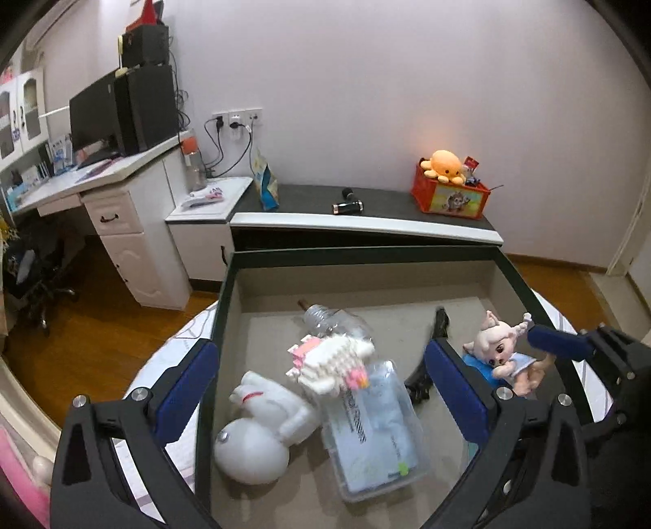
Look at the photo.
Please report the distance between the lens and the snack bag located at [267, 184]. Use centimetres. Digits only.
92.5
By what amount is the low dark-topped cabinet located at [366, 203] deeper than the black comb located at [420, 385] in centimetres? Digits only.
87.8
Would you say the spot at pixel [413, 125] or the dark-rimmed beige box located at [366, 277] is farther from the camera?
spot at pixel [413, 125]
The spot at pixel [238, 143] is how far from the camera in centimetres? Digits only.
103.8
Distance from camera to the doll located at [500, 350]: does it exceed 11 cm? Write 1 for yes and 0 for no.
1
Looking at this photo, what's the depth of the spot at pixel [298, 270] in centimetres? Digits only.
22.2
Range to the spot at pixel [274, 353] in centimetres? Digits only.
19.8
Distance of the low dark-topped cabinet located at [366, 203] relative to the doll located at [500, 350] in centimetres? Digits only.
95.5
